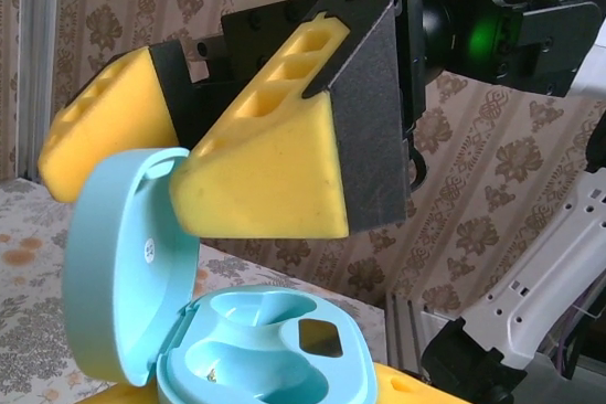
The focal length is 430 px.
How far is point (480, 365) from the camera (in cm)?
40.9
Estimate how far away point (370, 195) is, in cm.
10.6
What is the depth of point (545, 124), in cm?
62.4
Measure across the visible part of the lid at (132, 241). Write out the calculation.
Actual size ≈ 3.7 cm
Edges: (118, 381), (142, 149)
Size in the image = √((142 − 118)² + (381 − 149)²) = 233 px
